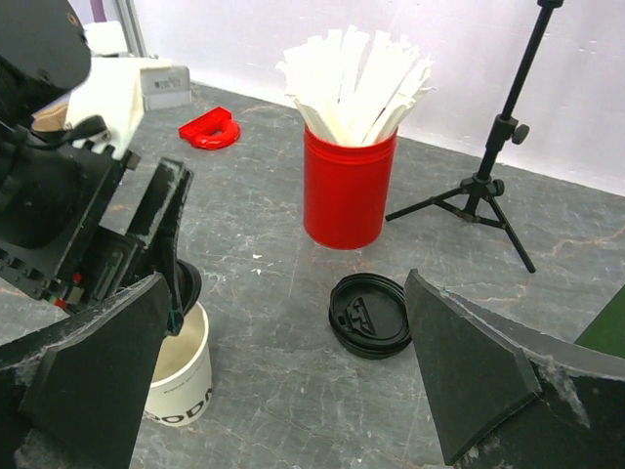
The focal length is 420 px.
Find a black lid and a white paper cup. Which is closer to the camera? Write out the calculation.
Black lid: at (368, 310), depth ~ 44.6 cm
White paper cup: at (181, 383), depth ~ 31.8 cm
Compare the depths: 31.8 < 44.6
Closer to the camera: white paper cup
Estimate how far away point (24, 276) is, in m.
0.227
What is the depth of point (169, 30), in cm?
87.3
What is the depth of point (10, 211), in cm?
19.6
